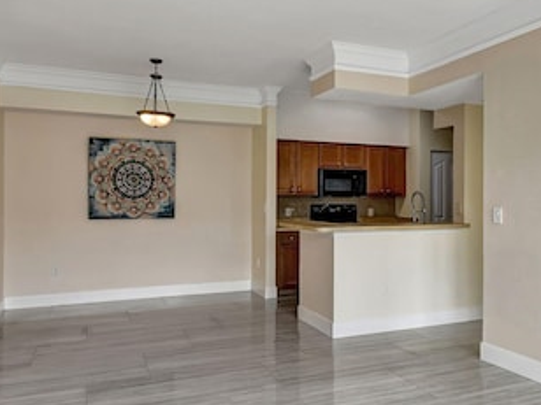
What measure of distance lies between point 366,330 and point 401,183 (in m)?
3.54

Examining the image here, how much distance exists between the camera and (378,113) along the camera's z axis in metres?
7.66

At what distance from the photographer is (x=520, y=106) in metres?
3.49

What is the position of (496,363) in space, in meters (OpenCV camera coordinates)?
(1.71, 1.22, 3.73)

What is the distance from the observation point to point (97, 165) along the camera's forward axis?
6.38 m

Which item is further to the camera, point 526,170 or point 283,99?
point 283,99

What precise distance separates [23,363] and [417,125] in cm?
590

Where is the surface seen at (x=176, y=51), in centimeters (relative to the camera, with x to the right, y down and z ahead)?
(-86, -143, 490)

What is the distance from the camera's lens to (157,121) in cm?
532

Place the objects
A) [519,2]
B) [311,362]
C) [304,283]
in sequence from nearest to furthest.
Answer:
[519,2], [311,362], [304,283]

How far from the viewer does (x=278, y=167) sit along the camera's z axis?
712 cm

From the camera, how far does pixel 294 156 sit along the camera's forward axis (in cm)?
719

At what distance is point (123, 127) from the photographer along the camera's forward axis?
642cm

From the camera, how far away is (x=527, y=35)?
134 inches

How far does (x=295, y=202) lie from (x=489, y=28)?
4.30 meters

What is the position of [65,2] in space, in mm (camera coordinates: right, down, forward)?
(-1416, -1418, 3740)

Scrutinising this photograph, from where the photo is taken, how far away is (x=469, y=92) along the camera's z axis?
15.1ft

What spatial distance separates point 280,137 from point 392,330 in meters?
3.41

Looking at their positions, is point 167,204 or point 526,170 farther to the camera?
point 167,204

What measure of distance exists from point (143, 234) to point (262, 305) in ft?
5.81

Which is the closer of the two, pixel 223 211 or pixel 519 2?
pixel 519 2

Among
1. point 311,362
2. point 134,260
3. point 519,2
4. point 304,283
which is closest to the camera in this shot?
point 519,2

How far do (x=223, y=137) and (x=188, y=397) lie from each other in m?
4.06
